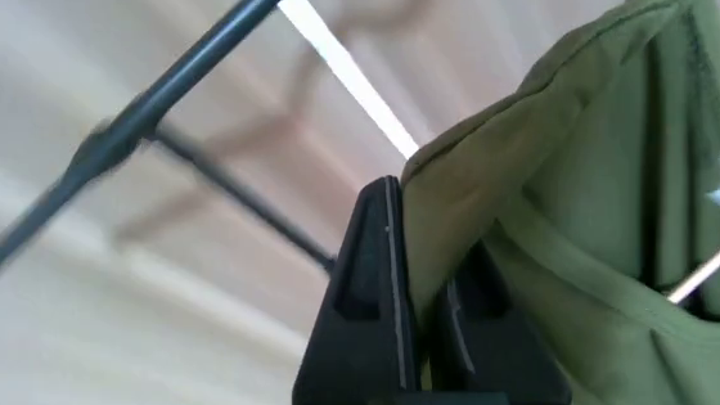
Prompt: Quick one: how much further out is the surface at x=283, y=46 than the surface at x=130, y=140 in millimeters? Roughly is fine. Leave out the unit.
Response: 143

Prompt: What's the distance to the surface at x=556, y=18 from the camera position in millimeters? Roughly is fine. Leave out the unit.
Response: 601

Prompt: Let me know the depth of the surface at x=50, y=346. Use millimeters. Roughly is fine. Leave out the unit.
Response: 634

